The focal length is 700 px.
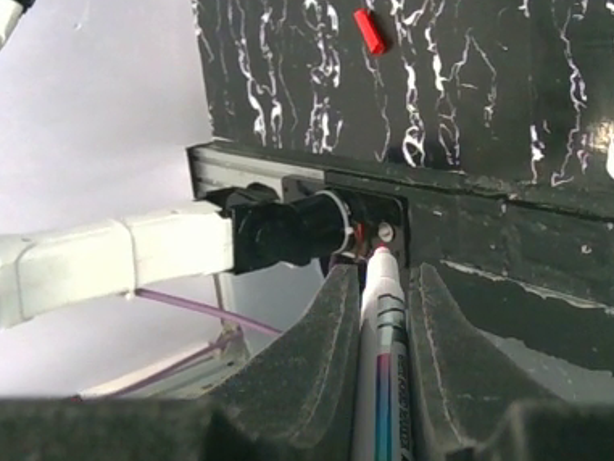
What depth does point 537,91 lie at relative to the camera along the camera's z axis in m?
0.488

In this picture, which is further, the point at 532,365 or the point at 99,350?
the point at 99,350

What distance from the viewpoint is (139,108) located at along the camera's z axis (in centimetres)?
91.4

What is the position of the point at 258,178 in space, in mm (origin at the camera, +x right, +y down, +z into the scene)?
(-55, -63, 847)

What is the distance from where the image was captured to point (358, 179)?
2.253ft

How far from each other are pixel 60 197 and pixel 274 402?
855mm

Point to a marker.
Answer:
(379,440)

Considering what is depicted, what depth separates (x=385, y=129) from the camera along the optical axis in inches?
25.00

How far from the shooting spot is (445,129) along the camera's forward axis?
57.3 centimetres

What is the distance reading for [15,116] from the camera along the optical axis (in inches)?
32.75

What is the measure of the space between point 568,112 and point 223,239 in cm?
30.6

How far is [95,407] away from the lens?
0.118ft

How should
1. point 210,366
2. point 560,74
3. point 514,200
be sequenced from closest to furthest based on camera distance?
point 560,74 → point 514,200 → point 210,366

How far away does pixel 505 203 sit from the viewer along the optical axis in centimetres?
54.2

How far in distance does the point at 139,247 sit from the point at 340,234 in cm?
20.1

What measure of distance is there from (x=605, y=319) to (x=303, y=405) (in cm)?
46.8

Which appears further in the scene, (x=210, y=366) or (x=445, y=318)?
(x=210, y=366)

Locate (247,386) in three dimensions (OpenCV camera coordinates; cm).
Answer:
(-0.7, 1.8, 8.5)
